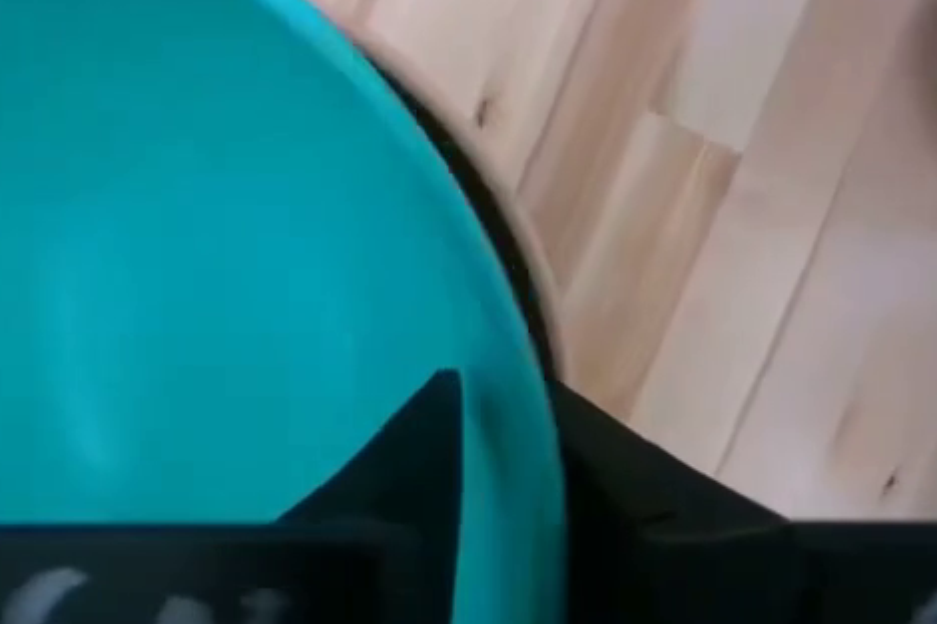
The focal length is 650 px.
How far ahead of the fingertips is the teal bowl located at x=80, y=218, measured along the gripper's pointing direction? A rough figure will do.
Answer:
around 35mm
In this picture, the teal bowl located at x=80, y=218 is left of the gripper or right?
Answer:
left
If I want the jaws centered on the teal bowl located at x=80, y=218 vertically in the wrist view, how far up or down do I go? A rough figure will do.
Answer:
up by 22mm
